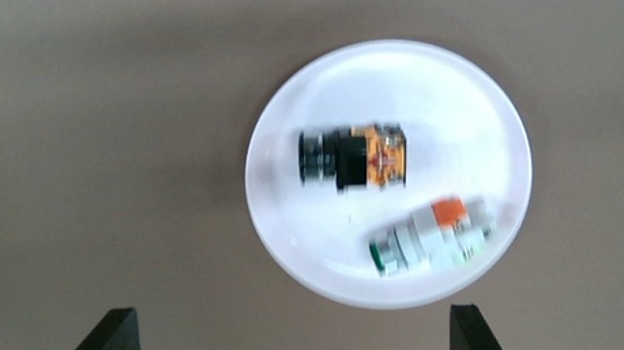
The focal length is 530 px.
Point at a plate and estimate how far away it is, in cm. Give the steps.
Position in the image: (469, 151)
Edge pixels: (245, 174), (530, 174)
Size in the image = 530 − 245 = 285 px
Actual size ≈ 18.8 cm
Depth = focal length × actual size / size in the image = 530 × 18.8 / 285 = 35.0 cm
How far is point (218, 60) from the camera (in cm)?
34.1
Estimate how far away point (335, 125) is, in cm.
34.8
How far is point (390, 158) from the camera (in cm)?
33.1
